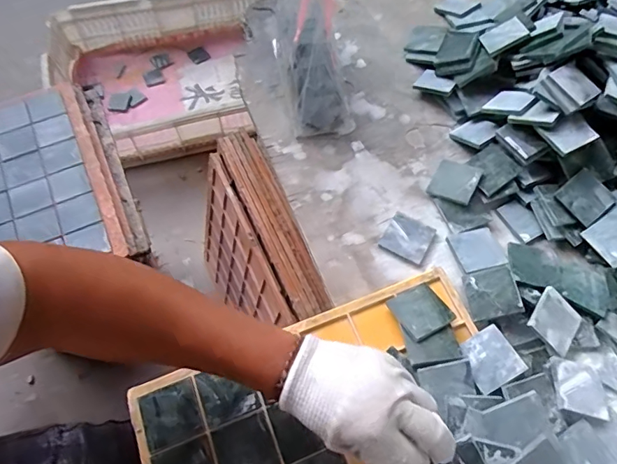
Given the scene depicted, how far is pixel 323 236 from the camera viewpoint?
51.4 centimetres

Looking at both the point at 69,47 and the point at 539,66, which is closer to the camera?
the point at 539,66

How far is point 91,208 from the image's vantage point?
0.615m

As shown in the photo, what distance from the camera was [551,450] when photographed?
372mm

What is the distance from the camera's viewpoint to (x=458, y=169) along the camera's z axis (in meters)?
0.538

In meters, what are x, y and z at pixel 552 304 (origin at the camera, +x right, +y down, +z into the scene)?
(0.236, 0.069, 0.451)

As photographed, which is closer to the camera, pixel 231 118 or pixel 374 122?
pixel 374 122

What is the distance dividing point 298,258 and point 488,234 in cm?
26.2

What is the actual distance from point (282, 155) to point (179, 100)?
2.009ft

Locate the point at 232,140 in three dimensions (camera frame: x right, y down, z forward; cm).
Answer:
(-11.4, -13.8, 70.7)

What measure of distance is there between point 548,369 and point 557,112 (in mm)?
270

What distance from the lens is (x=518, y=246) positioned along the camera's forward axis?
0.493 meters

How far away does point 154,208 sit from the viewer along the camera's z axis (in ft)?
3.394

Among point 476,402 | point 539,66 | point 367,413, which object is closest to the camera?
point 367,413

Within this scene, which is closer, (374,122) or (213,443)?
(213,443)

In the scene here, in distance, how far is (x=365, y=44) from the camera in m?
0.632

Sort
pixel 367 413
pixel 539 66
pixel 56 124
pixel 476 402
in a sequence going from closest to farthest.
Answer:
pixel 367 413 < pixel 476 402 < pixel 539 66 < pixel 56 124

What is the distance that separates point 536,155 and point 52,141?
610 millimetres

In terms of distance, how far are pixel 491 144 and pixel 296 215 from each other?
240 millimetres

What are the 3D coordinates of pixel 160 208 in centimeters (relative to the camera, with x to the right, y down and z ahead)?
(-32.3, -5.1, 103.5)

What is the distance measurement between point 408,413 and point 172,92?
3.078 feet

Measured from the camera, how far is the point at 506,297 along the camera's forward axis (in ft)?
1.489

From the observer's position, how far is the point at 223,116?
0.978 meters
